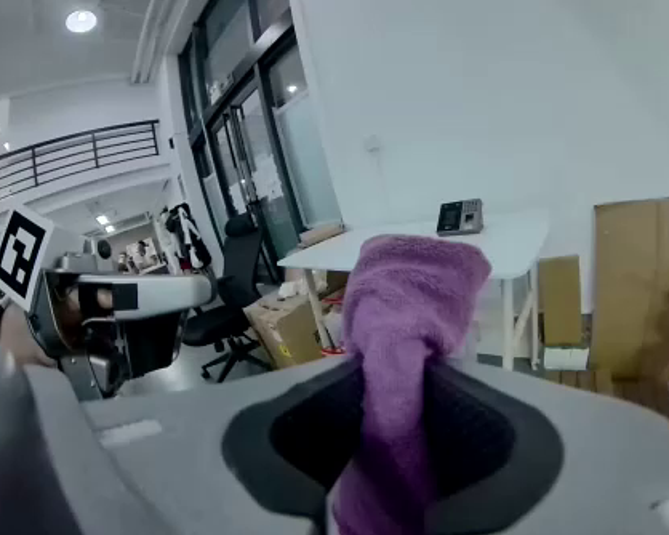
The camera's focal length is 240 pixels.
How far would I have to move to get from the surface at (285, 186) to the purple cloth located at (408, 362) in a straight line (cm)? Answer: 252.6
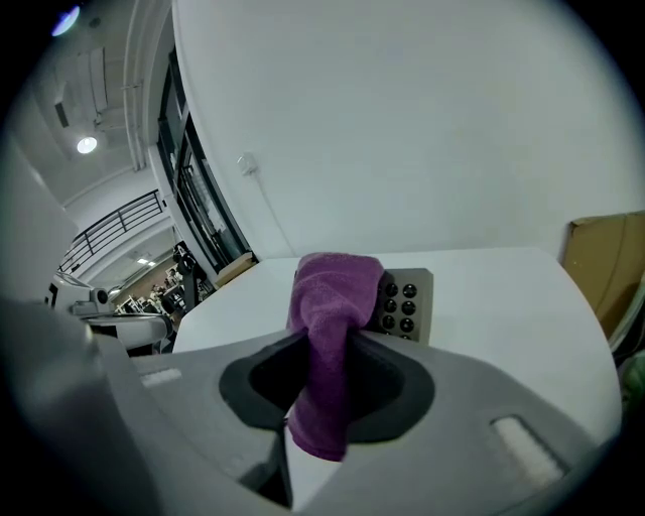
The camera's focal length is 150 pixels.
How far would I have to move to get from the purple cloth located at (328, 333) to the surface at (216, 155) in a straight line (cm)? Answer: 110.0
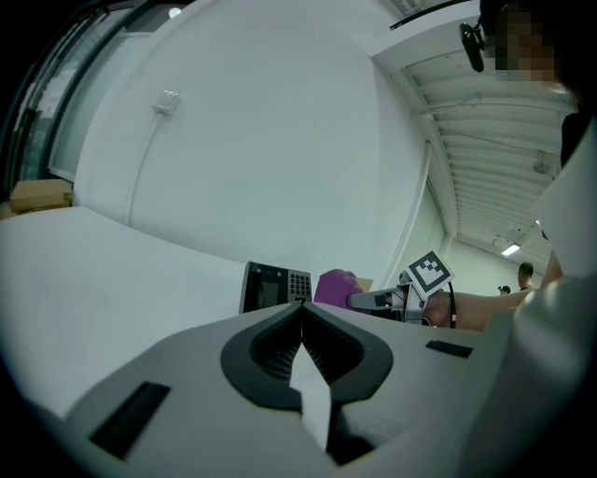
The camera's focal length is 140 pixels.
How far would I have to move to get from the surface at (176, 314) to the cloth located at (335, 288) in a straight line (cm)? Answer: 31.5
